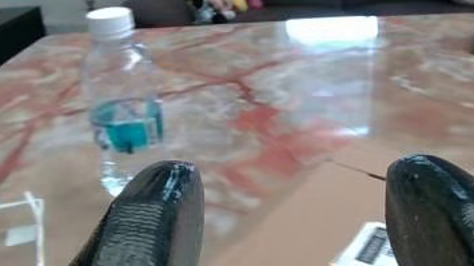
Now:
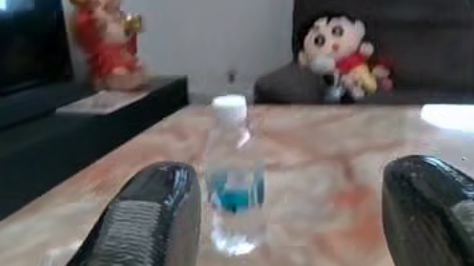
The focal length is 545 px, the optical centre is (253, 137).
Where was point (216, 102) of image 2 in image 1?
[94, 17]
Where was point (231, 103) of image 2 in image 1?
[114, 16]
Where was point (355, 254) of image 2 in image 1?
[274, 183]
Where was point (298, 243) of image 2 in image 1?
[207, 177]
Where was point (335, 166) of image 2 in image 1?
[230, 87]
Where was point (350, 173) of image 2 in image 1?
[248, 93]
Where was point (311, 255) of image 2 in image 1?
[224, 189]
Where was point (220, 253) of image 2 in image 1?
hidden
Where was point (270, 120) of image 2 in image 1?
[147, 45]
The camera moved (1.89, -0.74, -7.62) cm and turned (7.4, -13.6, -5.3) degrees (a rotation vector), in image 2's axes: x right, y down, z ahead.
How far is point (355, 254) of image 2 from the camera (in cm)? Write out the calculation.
Match in image 1: (274, 183)
Lens distortion: small
Without the rotation = (274, 183) rotated by (-7.4, 13.6, 5.3) degrees = (401, 267)
Parallax in x = 401 - 355 = 46 px
Pixels from centre = 401 - 253 = 148 px
Depth = (focal length * move right - pixels from centre * move ahead) / parallax = (545 * 1.89 - 148 * (-7.62)) / 46 = (1030.05 - (-1127.76)) / 46 = 2157.81 / 46 = 46.9 cm
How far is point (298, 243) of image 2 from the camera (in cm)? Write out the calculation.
Match in image 1: (207, 177)
Lens distortion: small
Without the rotation = (207, 177) rotated by (-7.4, 13.6, 5.3) degrees = (331, 251)
Parallax in x = 331 - 298 = 33 px
Pixels from centre = 331 - 253 = 78 px
Depth = (focal length * move right - pixels from centre * move ahead) / parallax = (545 * 1.89 - 78 * (-7.62)) / 33 = (1030.05 - (-594.36)) / 33 = 1624.41 / 33 = 49.2 cm
